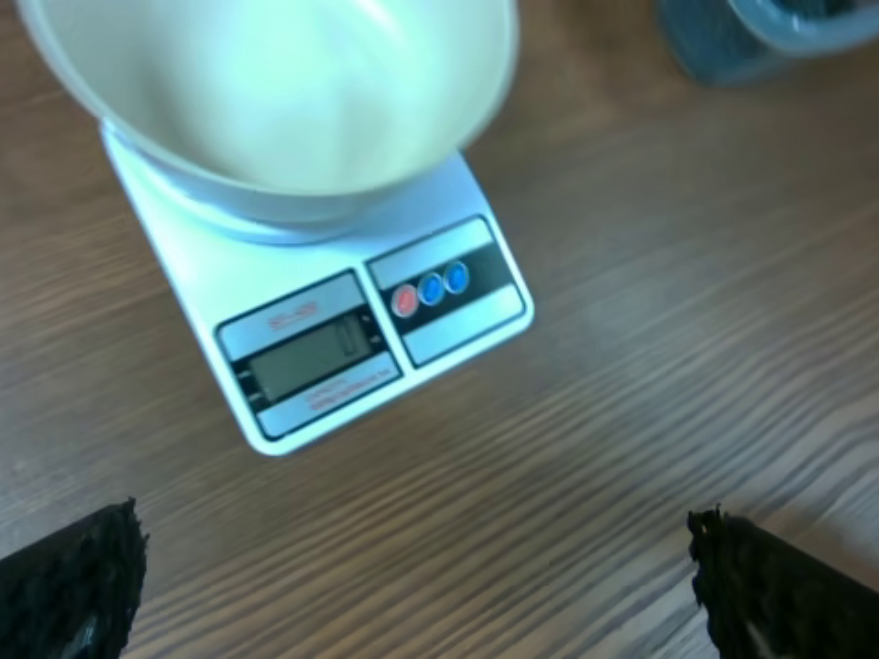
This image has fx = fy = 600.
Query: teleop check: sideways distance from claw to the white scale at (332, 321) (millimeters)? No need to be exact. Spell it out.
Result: Left by forty-four millimetres.
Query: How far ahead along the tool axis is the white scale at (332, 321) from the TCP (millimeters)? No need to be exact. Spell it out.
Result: One hundred seventy millimetres.
